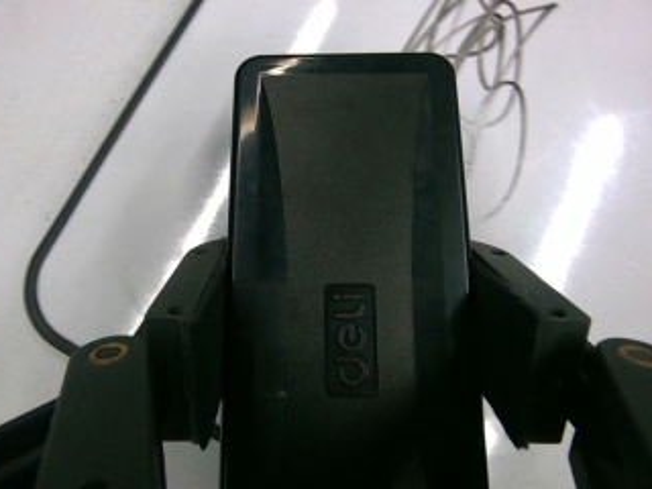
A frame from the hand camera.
- sensor-to-scribble at [485, 70] distance: 13.0 centimeters
- camera-to-eraser at [347, 153] distance: 8.4 centimeters
- distance camera to the surface at [300, 184]: 8.3 centimeters
- the surface at [298, 402] distance from viewpoint: 7.5 centimeters
